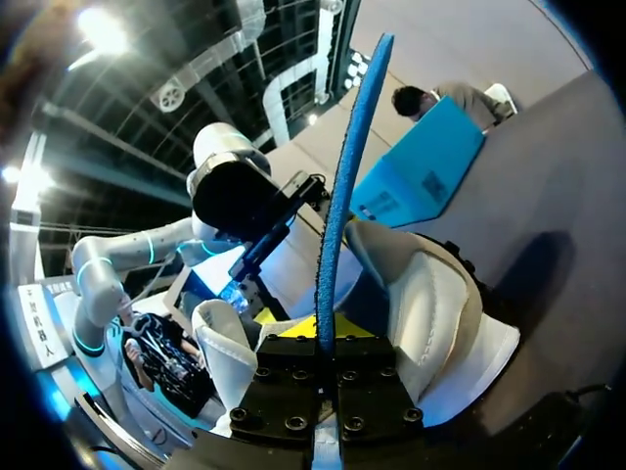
Q1. Determine whether the surface at column 172, row 295 or the surface at column 198, row 117 is closer to the camera.
A1. The surface at column 172, row 295.

Q2. How far away does the surface at column 220, row 267 sit from the point where this was shot?
A2. 1.70 m.

Q3. Less than 1 m between the lens and the surface at column 306, row 225? (yes/no)
A3. No.

Q4. Work out how far the surface at column 339, row 93 is from the camera's viewpoint.
A4. 4.73 m.

Q5. Which is farther from the spot the photo was taken from, the surface at column 274, row 132 or the surface at column 160, row 207?
A5. The surface at column 274, row 132.

Q6. Q: distance between the surface at column 306, row 225 and the surface at column 198, row 117?
A6. 3.81 m.

